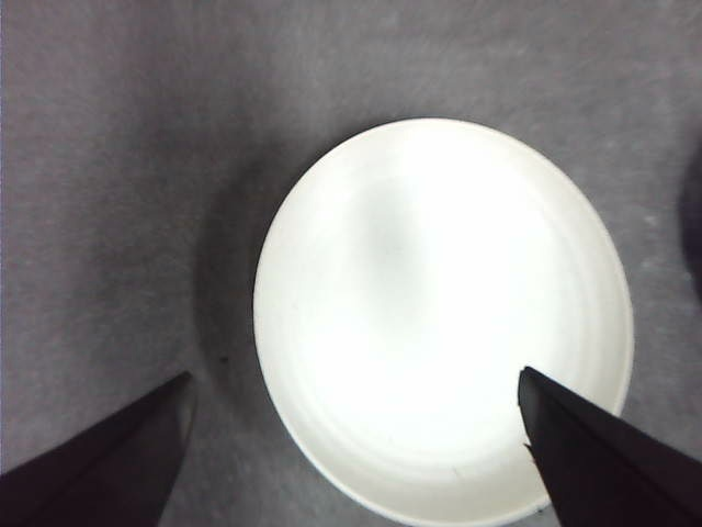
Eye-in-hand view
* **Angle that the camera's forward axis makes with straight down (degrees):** 17
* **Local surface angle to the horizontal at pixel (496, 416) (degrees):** 4
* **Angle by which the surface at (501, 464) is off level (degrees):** 37
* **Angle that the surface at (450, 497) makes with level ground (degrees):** 52
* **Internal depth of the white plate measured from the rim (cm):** 2.3
